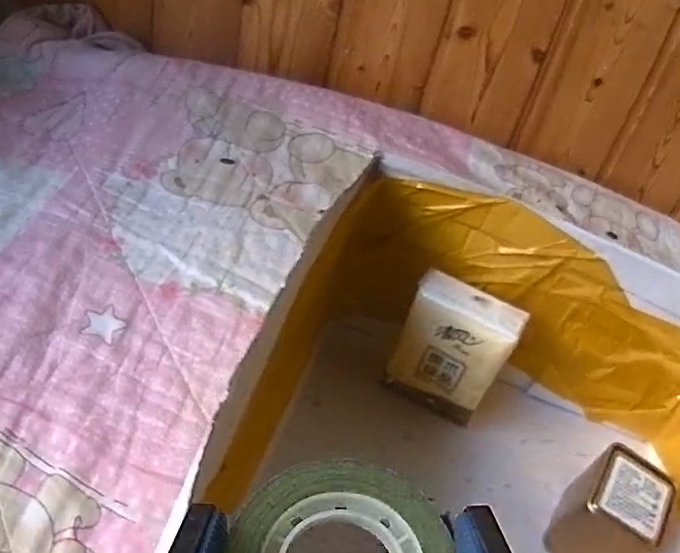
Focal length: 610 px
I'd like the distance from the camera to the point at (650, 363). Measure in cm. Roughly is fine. 31cm
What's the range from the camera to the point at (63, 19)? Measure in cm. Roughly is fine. 54cm
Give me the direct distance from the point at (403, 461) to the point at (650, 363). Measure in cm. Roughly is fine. 15cm
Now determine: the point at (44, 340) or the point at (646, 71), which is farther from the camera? the point at (646, 71)
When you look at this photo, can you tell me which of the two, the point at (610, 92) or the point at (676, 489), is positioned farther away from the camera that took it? the point at (610, 92)
